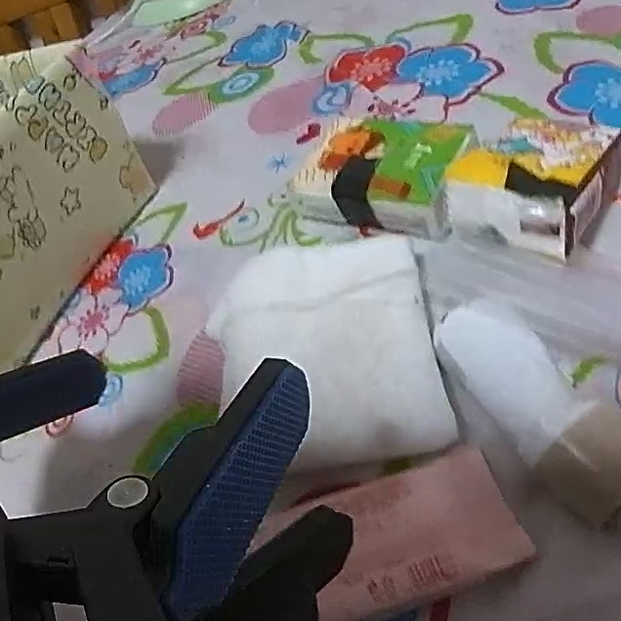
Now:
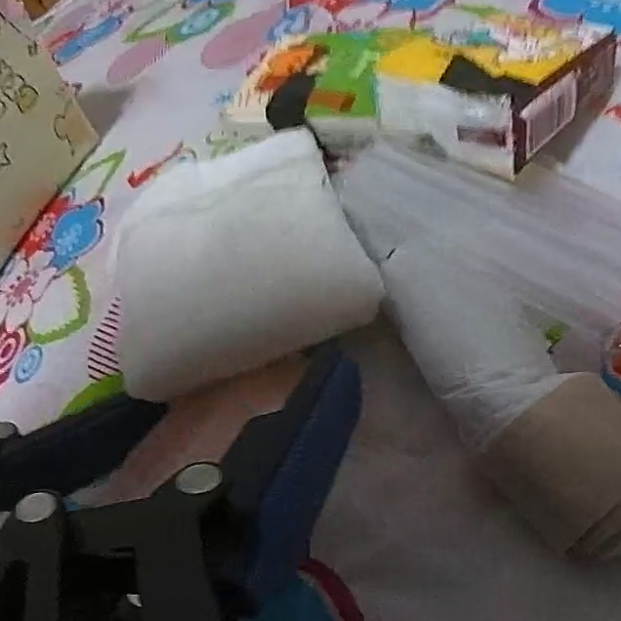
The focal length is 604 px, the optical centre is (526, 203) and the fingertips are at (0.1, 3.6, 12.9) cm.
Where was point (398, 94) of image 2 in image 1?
[467, 195]
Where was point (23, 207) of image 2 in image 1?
[90, 247]
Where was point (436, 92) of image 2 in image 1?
[501, 195]
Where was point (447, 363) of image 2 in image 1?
[508, 393]
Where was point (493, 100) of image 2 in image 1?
[550, 201]
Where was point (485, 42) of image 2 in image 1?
[527, 148]
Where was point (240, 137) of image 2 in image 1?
[304, 205]
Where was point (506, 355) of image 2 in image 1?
[549, 389]
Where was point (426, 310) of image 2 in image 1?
[483, 357]
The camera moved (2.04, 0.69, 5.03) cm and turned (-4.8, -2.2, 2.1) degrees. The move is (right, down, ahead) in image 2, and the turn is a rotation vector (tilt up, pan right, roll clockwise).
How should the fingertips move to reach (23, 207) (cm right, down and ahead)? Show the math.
Same point in image 1: (90, 247)
Lens distortion: too large to triangulate
Depth ≈ 20.3 cm
Right of the camera ≈ -22.8 cm
Down from the camera ≈ 0.2 cm
Offset = (right, down, depth) - fingertips = (-22.8, 0.2, 20.3) - (0.1, 3.6, 12.9) = (-22.9, -3.4, 7.4) cm
Between the fingers? no
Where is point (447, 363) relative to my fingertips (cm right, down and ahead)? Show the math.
Same point in image 1: (508, 393)
Lens distortion: small
Without the rotation = (508, 393) rotated by (4.8, 2.2, -2.1) degrees = (537, 339)
Disparity in x = 537 - 447 = 90 px
Pixels from centre = 537 - 526 = 11 px
Depth = (focal length × move right - pixels from centre × move ahead) / disparity = (604 × 2.04 - 11 × 5.03) / 90 = (1232.16 - 55.33) / 90 = 1176.83 / 90 = 13.1 cm
Right of the camera ≈ -1.7 cm
Down from the camera ≈ 3.6 cm
Offset = (right, down, depth) - fingertips = (-1.7, 3.6, 13.1) - (0.1, 3.6, 12.9) = (-1.8, 0.0, 0.2) cm
Between the fingers? yes
